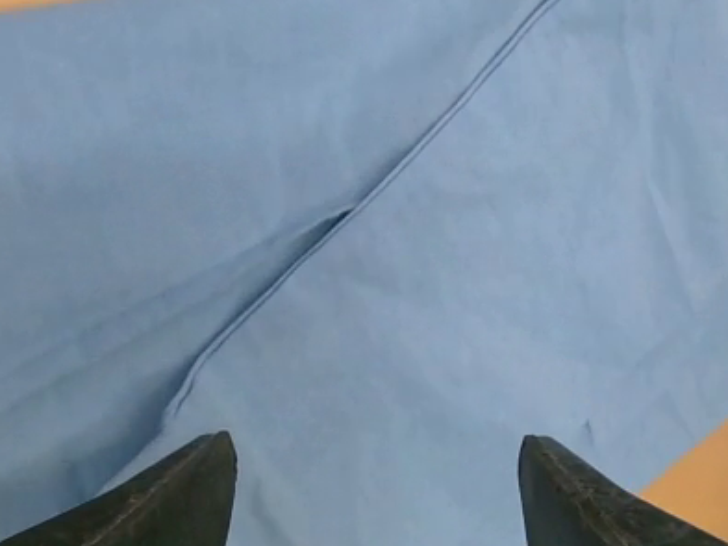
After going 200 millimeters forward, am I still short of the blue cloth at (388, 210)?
Nope.
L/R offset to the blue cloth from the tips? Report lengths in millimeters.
1 right
